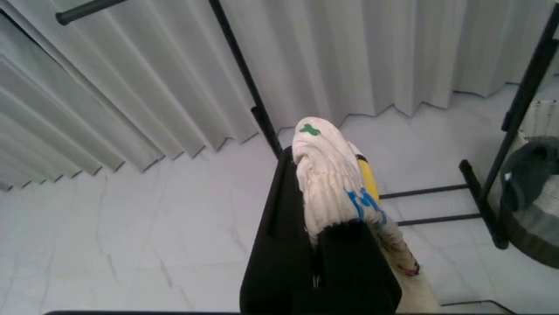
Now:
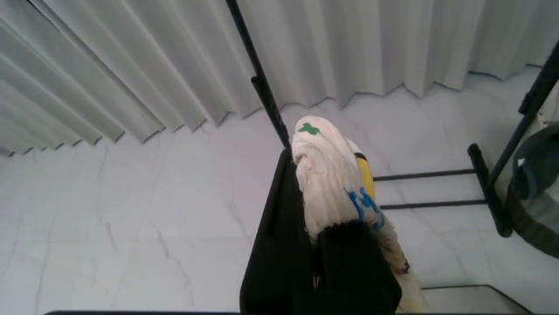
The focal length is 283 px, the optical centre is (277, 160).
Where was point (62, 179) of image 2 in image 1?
[61, 211]
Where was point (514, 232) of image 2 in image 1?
[510, 244]
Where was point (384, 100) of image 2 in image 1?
[376, 120]
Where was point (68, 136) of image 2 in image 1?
[68, 168]
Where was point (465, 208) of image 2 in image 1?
[462, 223]
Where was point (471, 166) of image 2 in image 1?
[463, 182]
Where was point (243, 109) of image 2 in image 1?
[241, 134]
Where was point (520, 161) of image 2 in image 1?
[506, 175]
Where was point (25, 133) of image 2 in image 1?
[25, 166]
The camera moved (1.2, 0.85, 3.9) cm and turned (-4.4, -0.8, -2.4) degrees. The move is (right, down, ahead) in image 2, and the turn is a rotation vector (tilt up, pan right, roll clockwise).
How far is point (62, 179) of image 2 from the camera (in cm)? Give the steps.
Match in image 1: (61, 211)
Lens distortion: small
Without the rotation = (61, 211) rotated by (4.4, 0.8, 2.4) degrees = (68, 180)
Shift in x = 68 - 62 = 6 px, too small to triangulate
Depth by eye: about 197.5 cm
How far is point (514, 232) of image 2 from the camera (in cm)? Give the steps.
Match in image 1: (510, 244)
Lens distortion: small
Without the rotation = (510, 244) rotated by (4.4, 0.8, 2.4) degrees = (508, 231)
Shift in x = 508 - 514 = -6 px, too small to triangulate
Depth by eye: about 102.8 cm
